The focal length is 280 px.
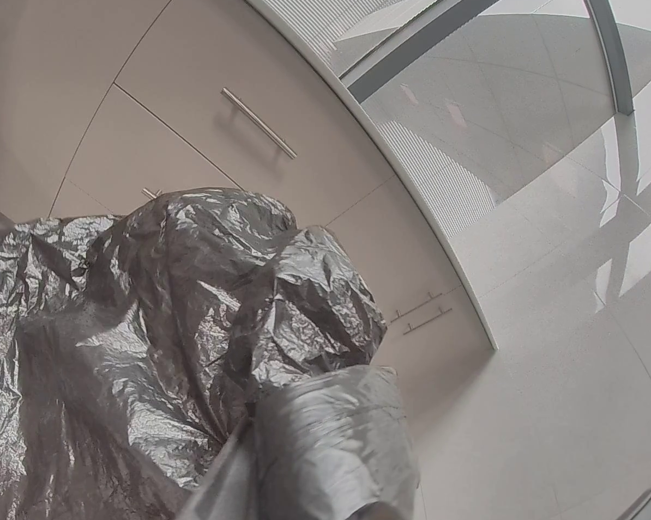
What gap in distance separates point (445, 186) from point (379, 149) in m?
0.772

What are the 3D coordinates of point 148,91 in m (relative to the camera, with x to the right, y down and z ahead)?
(-0.262, -0.272, 0.346)

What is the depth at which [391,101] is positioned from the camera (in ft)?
2.874

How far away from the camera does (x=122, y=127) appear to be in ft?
1.208

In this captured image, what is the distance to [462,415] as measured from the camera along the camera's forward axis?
849 mm

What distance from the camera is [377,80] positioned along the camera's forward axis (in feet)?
2.534

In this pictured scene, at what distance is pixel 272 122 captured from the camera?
417 millimetres

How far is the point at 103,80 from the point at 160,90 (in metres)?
0.102

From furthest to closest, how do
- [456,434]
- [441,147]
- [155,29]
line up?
[441,147] → [456,434] → [155,29]

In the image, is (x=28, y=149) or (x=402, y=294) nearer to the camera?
(x=28, y=149)

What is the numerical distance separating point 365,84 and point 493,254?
2.742 ft

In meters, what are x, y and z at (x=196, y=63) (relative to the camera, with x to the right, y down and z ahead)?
(-0.175, -0.296, 0.338)

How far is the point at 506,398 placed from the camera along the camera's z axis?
795mm

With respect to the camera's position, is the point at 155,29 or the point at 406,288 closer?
the point at 155,29

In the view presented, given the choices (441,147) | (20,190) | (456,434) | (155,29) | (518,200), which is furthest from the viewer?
(518,200)

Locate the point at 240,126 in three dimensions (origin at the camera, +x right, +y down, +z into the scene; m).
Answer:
(-0.128, -0.216, 0.411)

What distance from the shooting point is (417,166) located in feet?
3.454

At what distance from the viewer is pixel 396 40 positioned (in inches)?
29.24

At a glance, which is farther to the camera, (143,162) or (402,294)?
(402,294)

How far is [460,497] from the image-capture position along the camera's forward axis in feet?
2.221

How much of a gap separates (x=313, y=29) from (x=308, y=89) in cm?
60.0

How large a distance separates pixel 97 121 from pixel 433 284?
0.789 metres

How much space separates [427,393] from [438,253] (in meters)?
0.615
